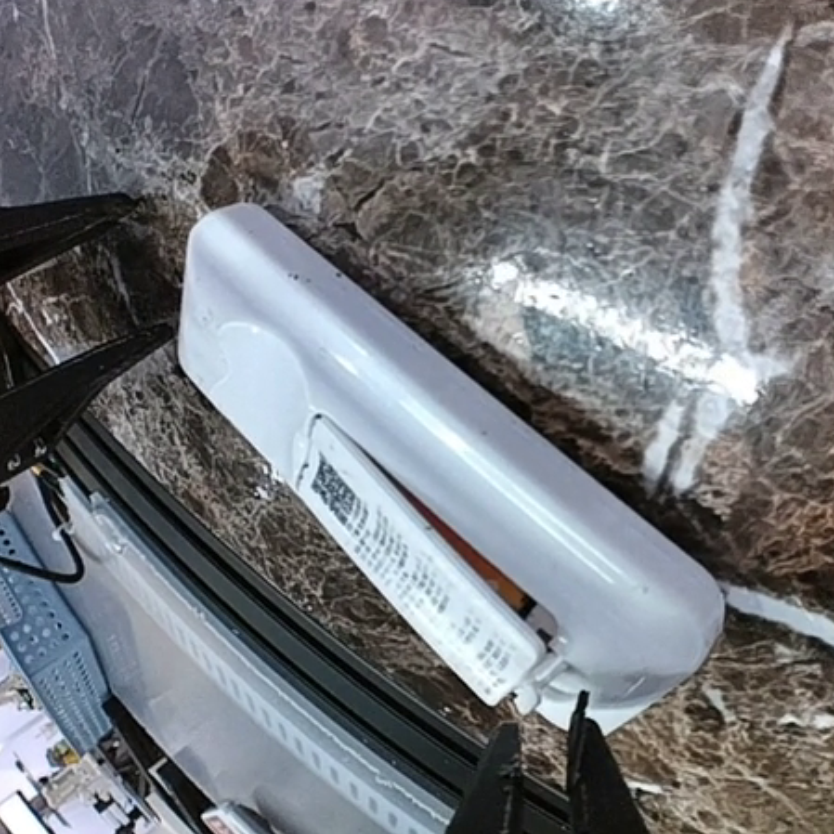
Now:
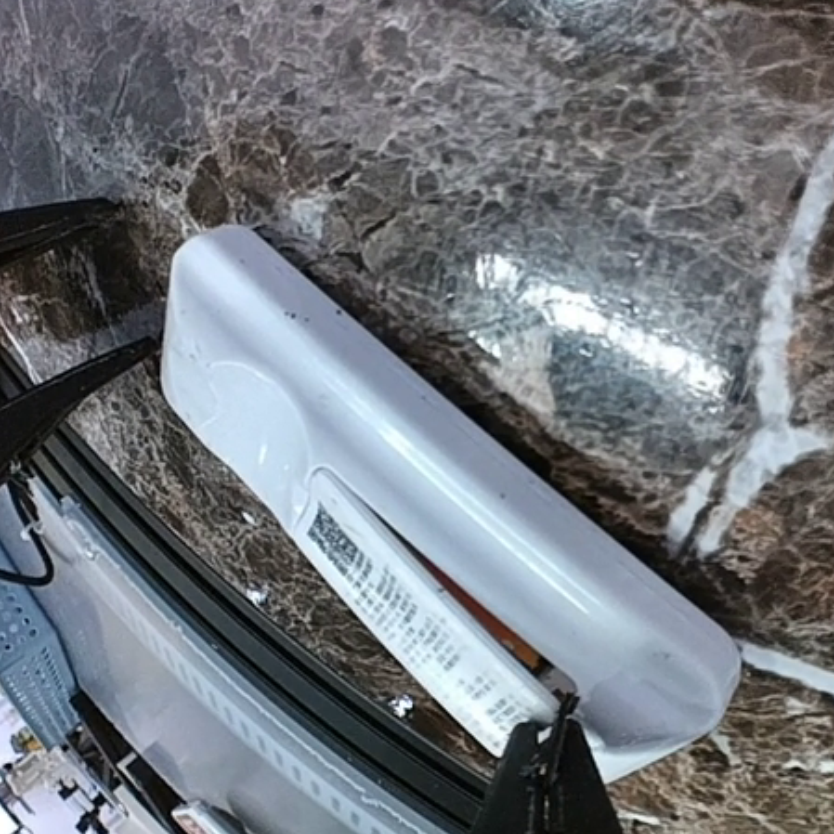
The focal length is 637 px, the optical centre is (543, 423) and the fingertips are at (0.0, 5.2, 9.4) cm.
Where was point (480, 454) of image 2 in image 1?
[464, 396]
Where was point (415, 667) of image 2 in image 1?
[409, 614]
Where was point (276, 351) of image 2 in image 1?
[279, 308]
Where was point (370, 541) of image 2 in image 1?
[364, 483]
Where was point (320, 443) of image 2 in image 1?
[318, 392]
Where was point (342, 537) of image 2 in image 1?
[341, 486]
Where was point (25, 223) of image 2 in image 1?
[48, 215]
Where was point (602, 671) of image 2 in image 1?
[583, 608]
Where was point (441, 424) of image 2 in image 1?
[427, 368]
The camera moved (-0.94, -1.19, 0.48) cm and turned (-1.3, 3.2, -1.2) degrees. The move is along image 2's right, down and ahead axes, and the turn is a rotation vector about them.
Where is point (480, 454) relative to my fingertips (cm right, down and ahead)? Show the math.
Same point in image 1: (464, 396)
Lens distortion: small
Without the rotation = (464, 396) rotated by (1.3, -3.2, 1.2) degrees = (428, 379)
Shift in y = 379 - 454 = -75 px
Pixels from centre = 379 - 423 = -44 px
Depth = (focal length · move down - pixels from centre · move ahead) / shift = (637 · (-1.19) - (-44) · 0.48) / (-75) = (-758.03 - (-21.12)) / (-75) = -736.91 / (-75) = 9.8 cm
Right of the camera = (x - centre x) · depth / focal length = (480 - 543) · 9.8 / 637 = -1.0 cm
Down from the camera = (y - centre y) · depth / focal length = (454 - 423) · 9.8 / 637 = 0.5 cm
Offset = (right, down, depth) - fingertips = (-1.0, 0.5, 9.8) - (0.0, 5.2, 9.4) = (-1.0, -4.7, 0.4) cm
Between the fingers? no
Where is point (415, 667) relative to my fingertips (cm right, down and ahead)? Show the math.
Same point in image 1: (409, 614)
Lens distortion: too large to triangulate
Depth by eye ≈ 10.1 cm
Right of the camera ≈ -2.2 cm
Down from the camera ≈ 4.1 cm
Offset = (right, down, depth) - fingertips = (-2.2, 4.1, 10.1) - (0.0, 5.2, 9.4) = (-2.2, -1.1, 0.7) cm
Between the fingers? maybe
